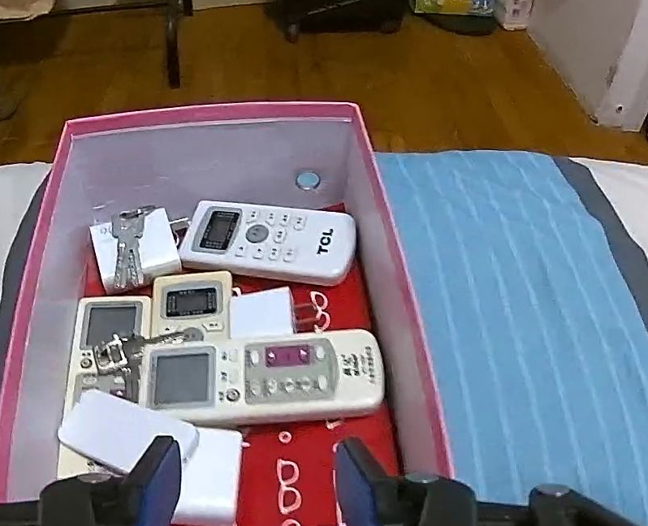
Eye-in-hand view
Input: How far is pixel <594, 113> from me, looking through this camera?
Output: Close to 1481 mm.
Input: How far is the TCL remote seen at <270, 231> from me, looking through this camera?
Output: Close to 436 mm.
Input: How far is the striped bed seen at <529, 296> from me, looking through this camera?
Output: Close to 458 mm.
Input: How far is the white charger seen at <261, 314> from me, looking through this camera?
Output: Close to 392 mm.
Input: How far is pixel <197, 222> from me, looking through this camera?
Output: Close to 449 mm.
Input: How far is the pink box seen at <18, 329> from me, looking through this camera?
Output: Close to 290 mm.
